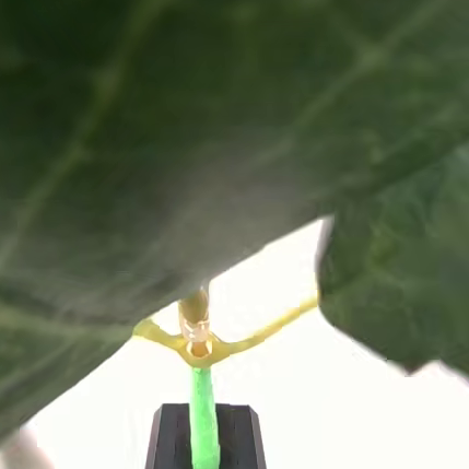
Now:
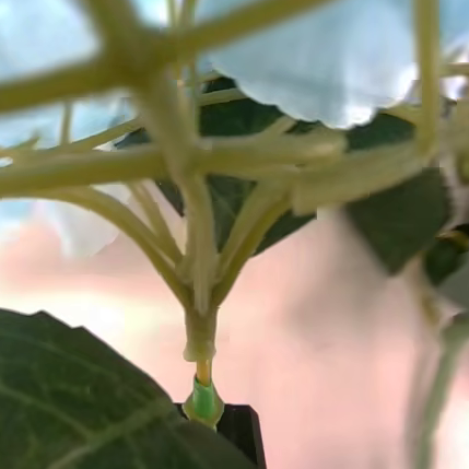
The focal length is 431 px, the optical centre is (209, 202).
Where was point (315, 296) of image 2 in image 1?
out of view
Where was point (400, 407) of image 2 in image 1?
out of view
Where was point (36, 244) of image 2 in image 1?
out of view
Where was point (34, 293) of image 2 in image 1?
out of view
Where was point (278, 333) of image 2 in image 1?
out of view
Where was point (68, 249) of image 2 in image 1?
out of view
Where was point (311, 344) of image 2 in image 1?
out of view
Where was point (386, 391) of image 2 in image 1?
out of view
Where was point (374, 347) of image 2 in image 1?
out of view
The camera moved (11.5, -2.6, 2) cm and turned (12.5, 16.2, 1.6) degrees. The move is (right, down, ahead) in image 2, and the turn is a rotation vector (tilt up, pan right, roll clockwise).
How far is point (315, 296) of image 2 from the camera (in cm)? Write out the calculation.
In image 1: out of view, so can't triangulate
Estimated depth: about 15.3 cm
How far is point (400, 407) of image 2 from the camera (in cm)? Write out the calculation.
In image 1: out of view, so can't triangulate
Estimated depth: about 16.1 cm
